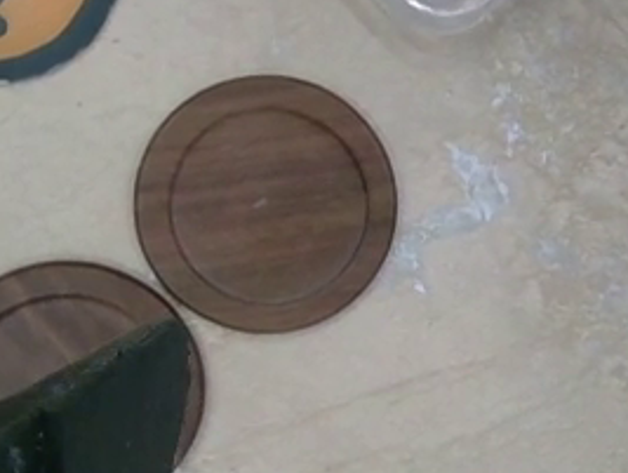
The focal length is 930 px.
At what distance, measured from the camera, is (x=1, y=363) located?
329 millimetres

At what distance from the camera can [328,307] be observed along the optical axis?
1.099 feet

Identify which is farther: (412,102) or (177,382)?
(412,102)

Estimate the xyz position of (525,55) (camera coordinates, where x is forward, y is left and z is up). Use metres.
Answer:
(0.336, -0.079, 0.067)

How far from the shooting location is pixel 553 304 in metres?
0.345

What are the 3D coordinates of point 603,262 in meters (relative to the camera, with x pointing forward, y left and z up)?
(0.345, -0.111, -0.010)

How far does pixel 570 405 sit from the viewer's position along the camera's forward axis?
1.146 ft

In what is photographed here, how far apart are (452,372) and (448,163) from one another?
0.258 ft

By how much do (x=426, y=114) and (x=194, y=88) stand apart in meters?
0.082

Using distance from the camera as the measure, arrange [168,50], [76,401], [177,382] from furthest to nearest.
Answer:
[168,50] > [177,382] > [76,401]

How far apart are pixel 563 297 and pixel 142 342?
0.789ft

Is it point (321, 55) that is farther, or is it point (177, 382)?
point (321, 55)

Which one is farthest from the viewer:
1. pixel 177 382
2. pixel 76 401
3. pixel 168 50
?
pixel 168 50

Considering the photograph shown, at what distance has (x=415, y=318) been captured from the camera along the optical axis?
34.2cm

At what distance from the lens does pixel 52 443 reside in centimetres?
10.7

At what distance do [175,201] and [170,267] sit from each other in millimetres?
23

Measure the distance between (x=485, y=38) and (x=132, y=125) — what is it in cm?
12.9

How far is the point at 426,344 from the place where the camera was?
1.128ft

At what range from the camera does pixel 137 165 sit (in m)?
0.331

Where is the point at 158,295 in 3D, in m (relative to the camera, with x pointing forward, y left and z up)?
(0.333, 0.053, -0.020)

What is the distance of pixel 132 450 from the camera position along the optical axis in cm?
13.1

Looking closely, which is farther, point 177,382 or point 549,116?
point 549,116

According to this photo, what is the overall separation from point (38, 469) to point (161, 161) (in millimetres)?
229
